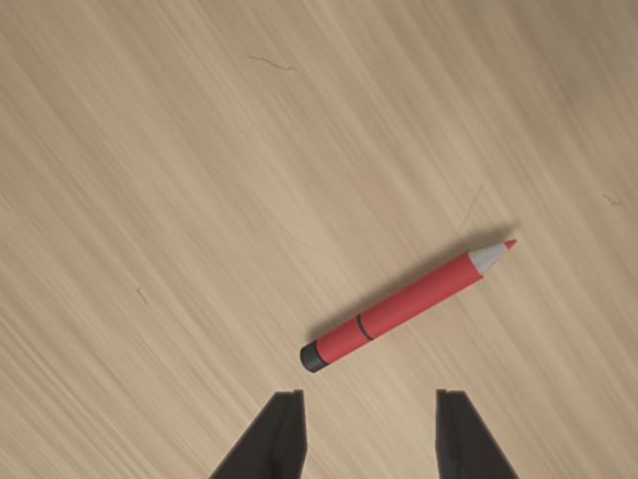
How far is the pen from where the picture was taken? No need to be exact. Answer in a sentence. -> Seen from the camera, the pen lies at a depth of 15 centimeters.
How far does the hand have to reach forward to get level with the point at (38, 401)? No need to be exact. Answer in a sentence. -> The forward distance from the fingertips along the approach axis to the point at (38, 401) is 8 centimeters.
What lateral and vertical jog brings the TCP onto the line toward the point at (281, 235)? No need to be exact. Answer in a sentence. -> To aim the arm at the point at (281, 235), jog it 3 centimeters to the left and 2 centimeters up.
Left or right of the claw is the point at (511, 462)? Answer in a sentence. -> The point at (511, 462) is positioned to the gripper's right.
How much left-right adjustment before the fingers are lined up with the point at (38, 401)? No need to be exact. Answer in a sentence. -> The horizontal offset in the image from the tool tip to the point at (38, 401) is 15 centimeters to the left.
